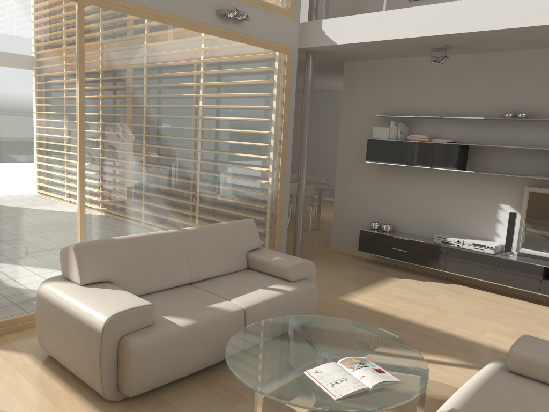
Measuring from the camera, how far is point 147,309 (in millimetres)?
2943

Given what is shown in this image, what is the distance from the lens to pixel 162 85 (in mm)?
4455

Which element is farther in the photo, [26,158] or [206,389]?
[26,158]

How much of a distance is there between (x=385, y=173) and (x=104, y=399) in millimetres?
4600

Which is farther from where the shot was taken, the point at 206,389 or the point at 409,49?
the point at 409,49

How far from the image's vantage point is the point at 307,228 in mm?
8579

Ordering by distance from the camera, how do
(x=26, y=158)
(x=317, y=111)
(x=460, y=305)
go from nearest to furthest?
(x=26, y=158) < (x=460, y=305) < (x=317, y=111)

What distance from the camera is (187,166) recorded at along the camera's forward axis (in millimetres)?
4805

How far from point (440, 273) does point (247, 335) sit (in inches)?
145

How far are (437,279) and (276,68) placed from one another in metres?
3.21

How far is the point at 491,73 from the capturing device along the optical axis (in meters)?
5.41

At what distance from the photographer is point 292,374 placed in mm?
2593

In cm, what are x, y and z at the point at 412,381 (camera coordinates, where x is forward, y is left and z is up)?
(259, -75, -95)

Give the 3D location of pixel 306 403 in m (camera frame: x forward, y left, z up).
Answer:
(2.32, -0.16, -0.96)

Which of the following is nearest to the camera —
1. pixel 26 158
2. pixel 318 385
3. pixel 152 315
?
pixel 318 385

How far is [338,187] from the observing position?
6.90 m

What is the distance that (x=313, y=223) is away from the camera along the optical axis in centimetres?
908

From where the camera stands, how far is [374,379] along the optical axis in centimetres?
252

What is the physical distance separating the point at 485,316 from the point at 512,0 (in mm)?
2938

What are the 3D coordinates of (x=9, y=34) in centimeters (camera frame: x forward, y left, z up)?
(346, 193, 125)

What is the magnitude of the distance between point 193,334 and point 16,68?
2354mm

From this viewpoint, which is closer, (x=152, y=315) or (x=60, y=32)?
(x=152, y=315)

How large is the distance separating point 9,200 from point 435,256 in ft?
14.8
